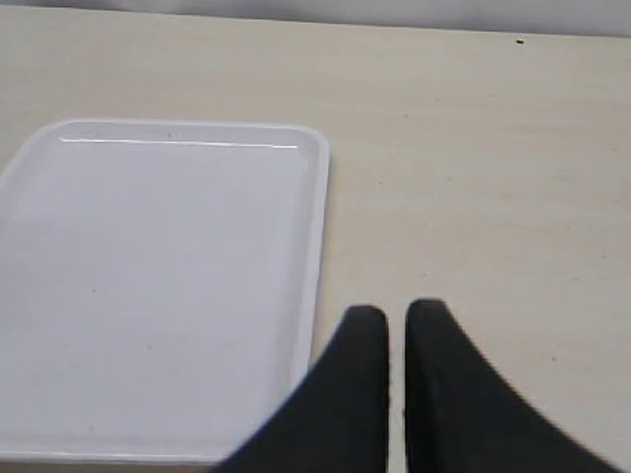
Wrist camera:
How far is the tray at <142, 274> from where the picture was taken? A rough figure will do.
About 0.42 metres
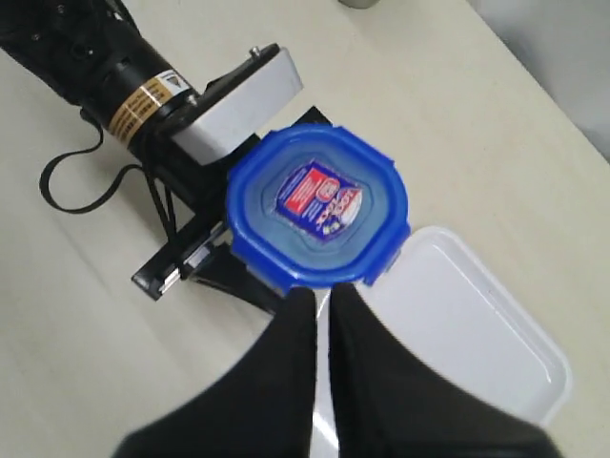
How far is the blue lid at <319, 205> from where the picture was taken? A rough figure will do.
About 0.25 metres
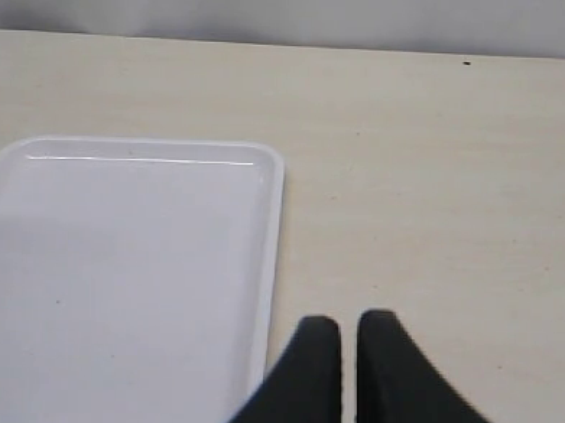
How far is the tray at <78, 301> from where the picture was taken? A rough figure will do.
About 0.41 metres
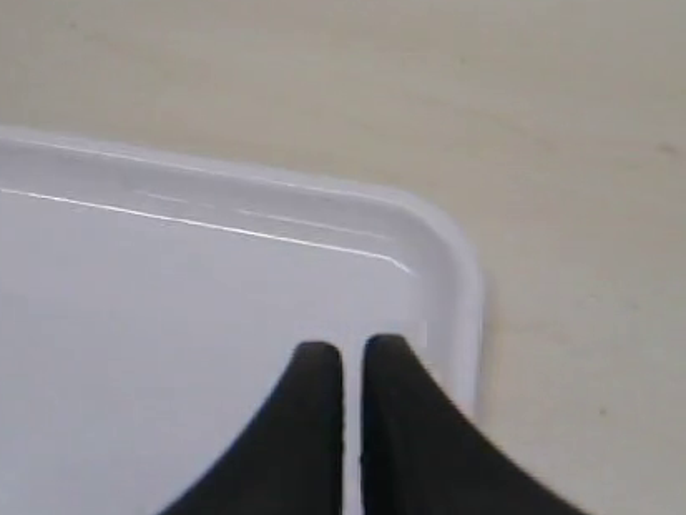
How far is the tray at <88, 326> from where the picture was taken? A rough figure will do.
About 0.25 metres
